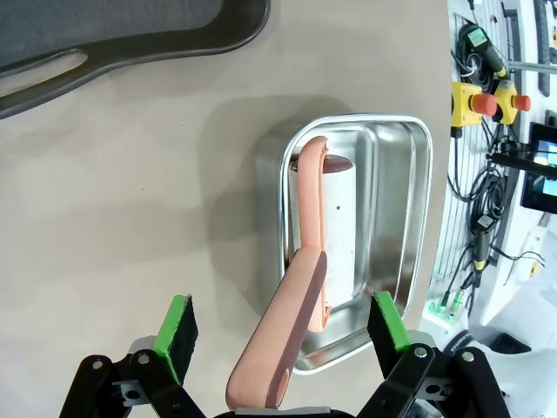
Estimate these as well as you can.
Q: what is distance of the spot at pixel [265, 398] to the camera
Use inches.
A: 3.9 inches
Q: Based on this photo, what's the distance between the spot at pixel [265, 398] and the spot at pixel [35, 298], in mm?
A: 167 millimetres
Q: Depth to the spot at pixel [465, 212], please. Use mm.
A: 649 millimetres
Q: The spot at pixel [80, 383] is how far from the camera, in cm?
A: 7.6 centimetres
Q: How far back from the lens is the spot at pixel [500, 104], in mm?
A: 557 millimetres
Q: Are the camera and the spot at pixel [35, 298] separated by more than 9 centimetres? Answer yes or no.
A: yes
